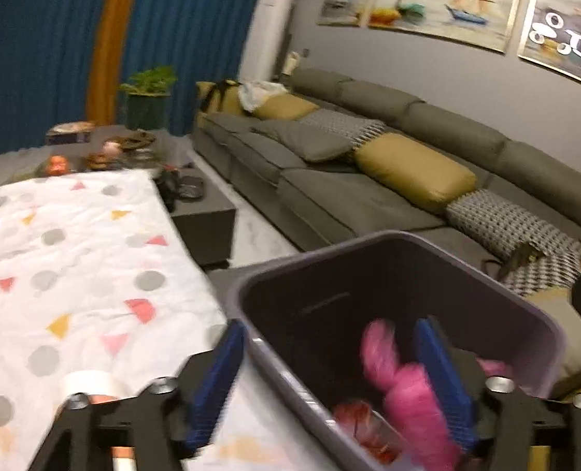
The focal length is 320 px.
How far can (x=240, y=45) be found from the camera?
9.397ft

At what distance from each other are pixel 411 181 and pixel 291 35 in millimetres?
2426

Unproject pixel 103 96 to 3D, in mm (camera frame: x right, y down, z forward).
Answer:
(-1779, -1279, 2356)

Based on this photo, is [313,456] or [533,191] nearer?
[313,456]

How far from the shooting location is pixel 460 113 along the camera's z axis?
1621 mm

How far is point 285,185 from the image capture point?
1468 millimetres

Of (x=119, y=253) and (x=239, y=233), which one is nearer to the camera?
(x=119, y=253)

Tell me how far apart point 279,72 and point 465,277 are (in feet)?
10.706

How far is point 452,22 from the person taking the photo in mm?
1510

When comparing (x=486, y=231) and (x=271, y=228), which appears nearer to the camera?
(x=486, y=231)

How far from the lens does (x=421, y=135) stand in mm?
1664

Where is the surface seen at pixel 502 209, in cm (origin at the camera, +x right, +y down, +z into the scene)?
(88.6, -11.9, 111.1)

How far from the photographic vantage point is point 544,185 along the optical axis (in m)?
1.124

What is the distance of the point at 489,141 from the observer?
1.344 m

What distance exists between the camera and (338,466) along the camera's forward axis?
162 millimetres

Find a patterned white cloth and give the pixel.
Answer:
(51,268)

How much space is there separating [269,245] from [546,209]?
1.382 meters

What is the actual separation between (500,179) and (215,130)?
1.842 metres
